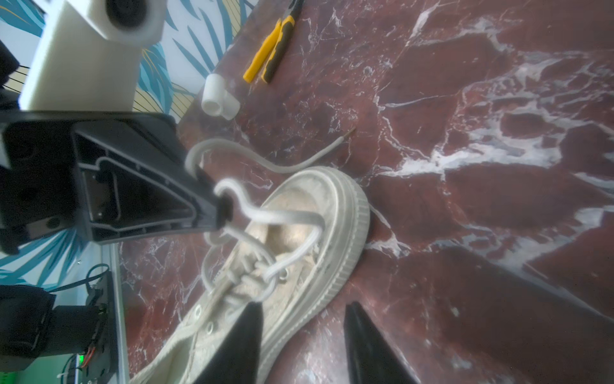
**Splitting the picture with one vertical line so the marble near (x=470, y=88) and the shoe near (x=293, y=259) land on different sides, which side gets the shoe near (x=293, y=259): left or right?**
Left.

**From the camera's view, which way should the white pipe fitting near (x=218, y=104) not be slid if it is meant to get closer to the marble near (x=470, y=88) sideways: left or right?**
Left.

